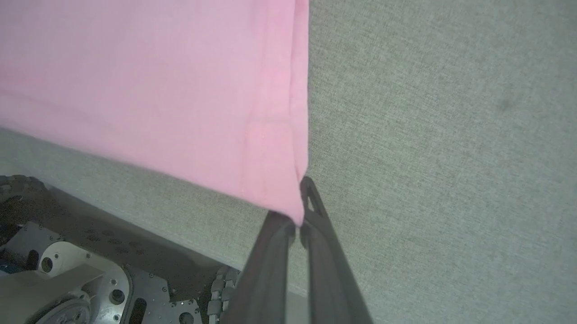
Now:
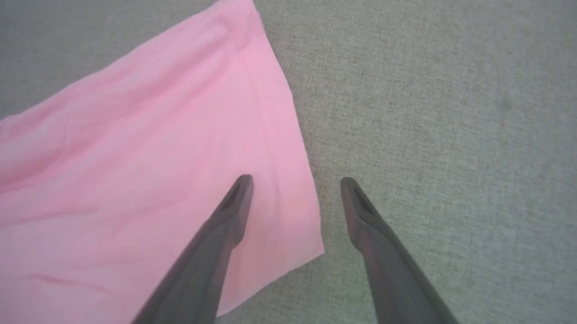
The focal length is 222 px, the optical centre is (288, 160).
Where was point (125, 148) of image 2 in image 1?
out of view
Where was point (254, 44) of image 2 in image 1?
out of view
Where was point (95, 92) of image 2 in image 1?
out of view
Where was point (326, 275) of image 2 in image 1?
out of view
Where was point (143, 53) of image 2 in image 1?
out of view
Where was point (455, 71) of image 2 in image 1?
out of view
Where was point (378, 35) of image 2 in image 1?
out of view
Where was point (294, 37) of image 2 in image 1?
out of view
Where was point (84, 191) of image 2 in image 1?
out of view
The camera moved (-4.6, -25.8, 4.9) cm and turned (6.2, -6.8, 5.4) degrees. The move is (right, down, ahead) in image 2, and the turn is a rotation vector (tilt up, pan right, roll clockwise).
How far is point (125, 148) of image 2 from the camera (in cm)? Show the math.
Same point in image 1: out of view, so can't triangulate
Depth ≈ 12.9 cm
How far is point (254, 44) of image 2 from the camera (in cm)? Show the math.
Same point in image 1: out of view, so can't triangulate
Depth ≈ 13.7 cm
